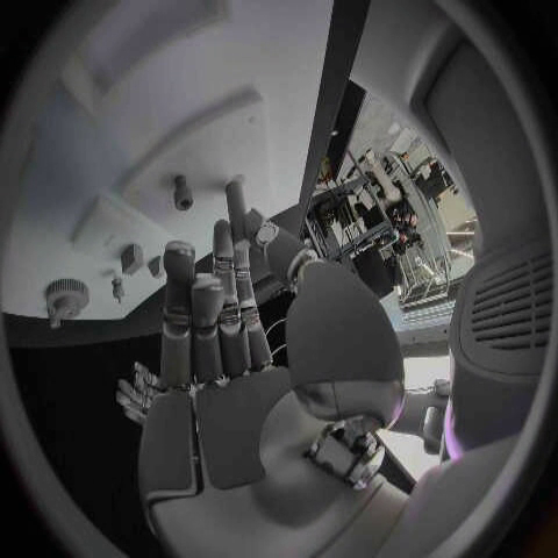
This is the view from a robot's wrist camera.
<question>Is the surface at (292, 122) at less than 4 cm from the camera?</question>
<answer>No</answer>
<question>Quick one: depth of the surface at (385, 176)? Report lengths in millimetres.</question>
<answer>1661 mm</answer>
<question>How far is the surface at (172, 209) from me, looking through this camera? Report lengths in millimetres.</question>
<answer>118 mm</answer>
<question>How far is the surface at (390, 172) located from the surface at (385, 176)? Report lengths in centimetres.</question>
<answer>41.0 cm</answer>
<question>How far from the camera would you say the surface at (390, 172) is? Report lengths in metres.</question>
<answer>1.855 m</answer>
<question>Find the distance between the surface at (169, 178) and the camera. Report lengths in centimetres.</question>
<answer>9.0 cm</answer>
